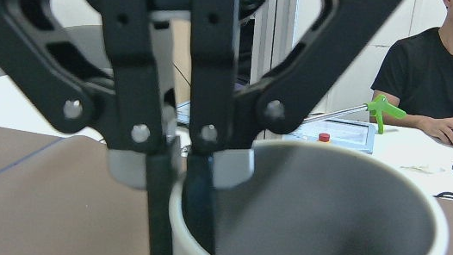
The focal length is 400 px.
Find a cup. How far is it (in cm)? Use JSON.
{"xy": [328, 233], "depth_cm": 15.8}
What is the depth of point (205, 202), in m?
0.12
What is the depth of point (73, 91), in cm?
10.8
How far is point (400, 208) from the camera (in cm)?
13.3
